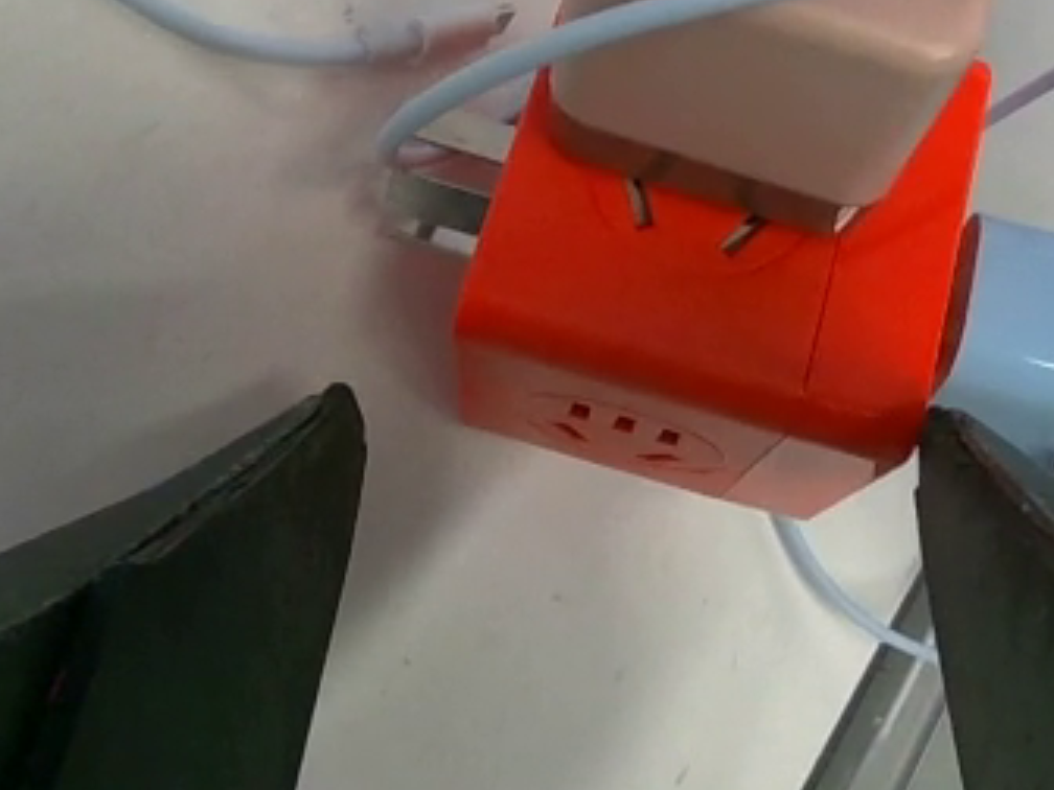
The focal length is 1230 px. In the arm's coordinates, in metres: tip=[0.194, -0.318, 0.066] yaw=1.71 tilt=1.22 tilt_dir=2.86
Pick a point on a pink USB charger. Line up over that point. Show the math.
Pink USB charger: pixel (738, 89)
Going straight down, the gripper lands at: (614, 430)
Error right in the picture ≈ -0.011 m (as if seen from straight overhead; perspective puts the point's pixel right of the landing spot)
Error up in the picture ≈ 0.035 m
Picture right, in the arm's axes = (cos(yaw), sin(yaw)) = (cos(1.71), sin(1.71)) = (-0.139, 0.990)
Picture up, in the arm's axes = (-sin(yaw), cos(yaw)) = (-0.990, -0.139)
Move = error right × picture right + error up × picture up = -0.011 × (-0.139, 0.990) + 0.035 × (-0.990, -0.139) = (-0.033, -0.016) m
New position = tip + move = (0.194, -0.318) + (-0.033, -0.016) = (0.161, -0.334) m
Length of the move = √((-0.033)² + (-0.016)²) = 0.037 m
Lined up before moving (within 0.02 m)? 0.037 ≥ 0.02, so no
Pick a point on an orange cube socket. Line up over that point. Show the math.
Orange cube socket: pixel (723, 308)
Going straight down, the gripper lands at: (614, 430)
Error right in the picture ≈ 0.005 m
Error up in the picture ≈ 0.014 m
Picture right, in the arm's axes = (cos(yaw), sin(yaw)) = (cos(1.71), sin(1.71)) = (-0.139, 0.990)
Picture up, in the arm's axes = (-sin(yaw), cos(yaw)) = (-0.990, -0.139)
Move = error right × picture right + error up × picture up = 0.005 × (-0.139, 0.990) + 0.014 × (-0.990, -0.139) = (-0.015, 0.003) m
New position = tip + move = (0.194, -0.318) + (-0.015, 0.003) = (0.179, -0.315) m
Length of the move = √((-0.015)² + 0.003²) = 0.015 m
Lined up before moving (within 0.02 m)? 0.015 < 0.02, so yes
